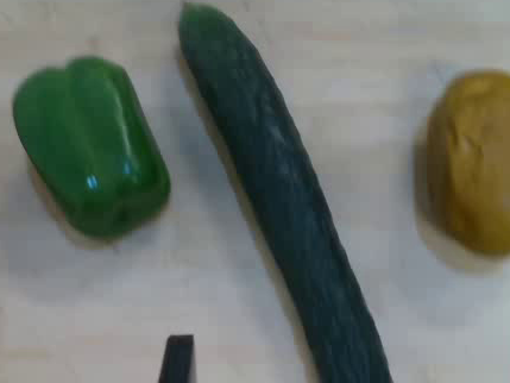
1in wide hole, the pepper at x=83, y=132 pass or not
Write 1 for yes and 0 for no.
0
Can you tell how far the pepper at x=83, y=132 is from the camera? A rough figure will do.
The pepper at x=83, y=132 sits about 14in away.
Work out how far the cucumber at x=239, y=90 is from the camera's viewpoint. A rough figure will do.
It's roughly 15in from the lens.
